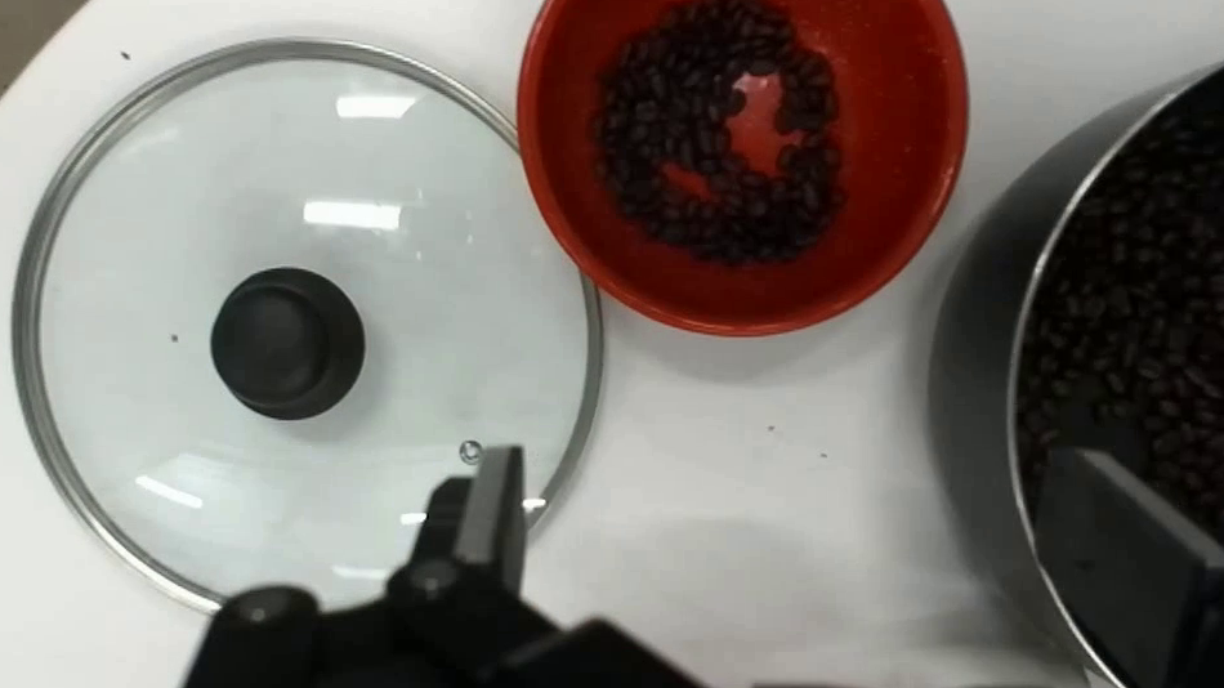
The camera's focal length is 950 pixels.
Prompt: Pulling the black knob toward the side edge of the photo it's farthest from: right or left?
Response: right

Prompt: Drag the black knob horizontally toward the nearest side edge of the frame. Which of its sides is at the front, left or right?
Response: left

